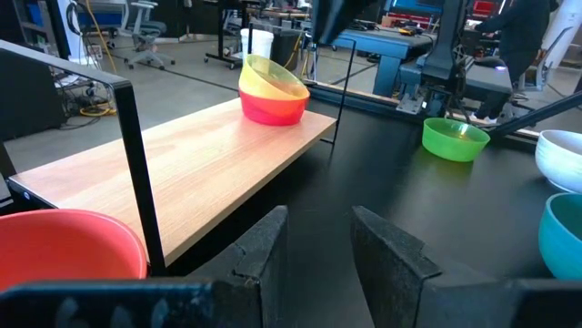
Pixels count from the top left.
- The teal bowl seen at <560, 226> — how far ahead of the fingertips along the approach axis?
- ~13.9cm.
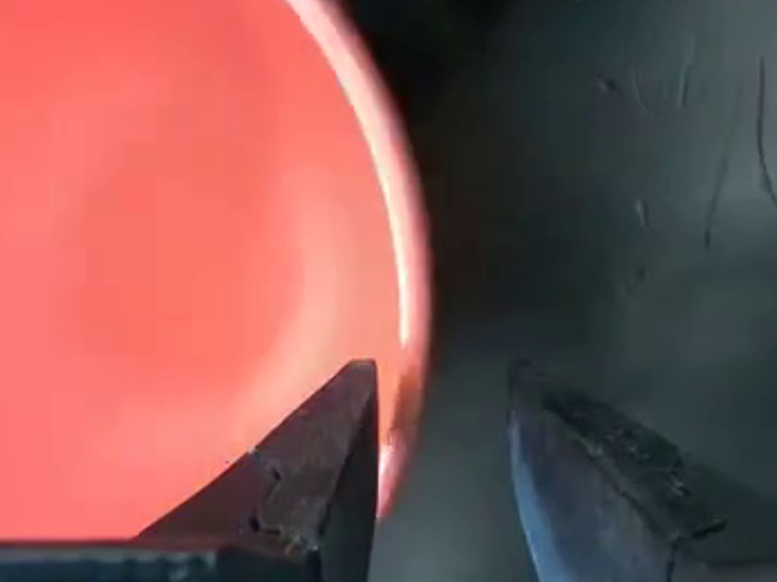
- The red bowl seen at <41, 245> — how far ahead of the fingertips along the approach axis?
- ~7.4cm.
